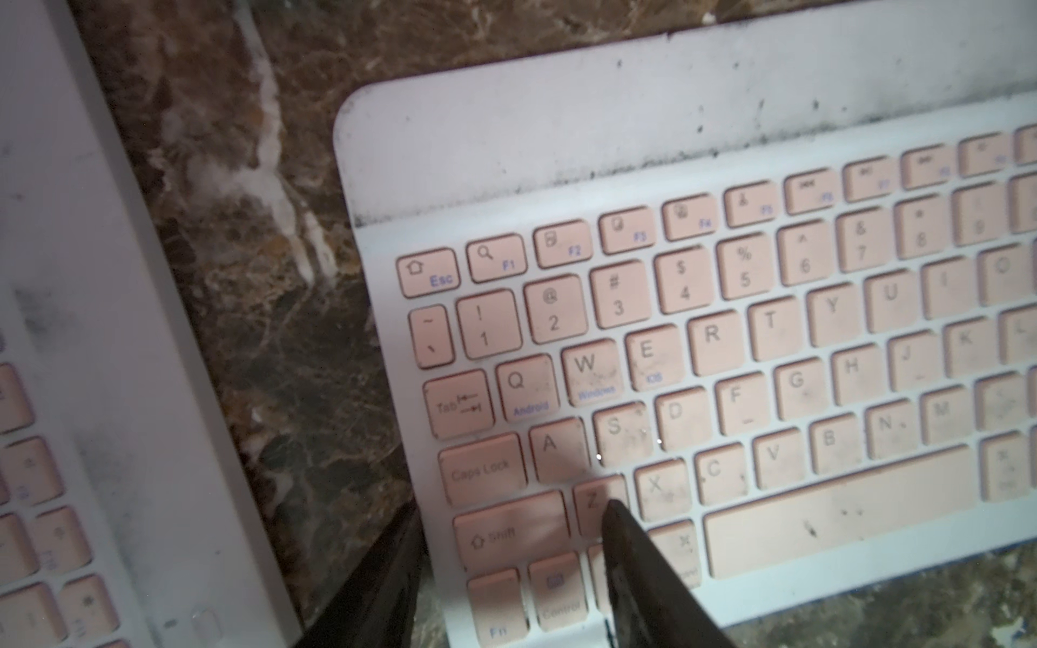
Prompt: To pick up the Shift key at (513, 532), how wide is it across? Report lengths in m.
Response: 0.015 m, roughly.

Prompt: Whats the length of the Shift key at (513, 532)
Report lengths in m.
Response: That's around 0.028 m.

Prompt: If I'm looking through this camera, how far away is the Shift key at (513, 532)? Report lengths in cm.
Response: Depth: 9.2 cm.

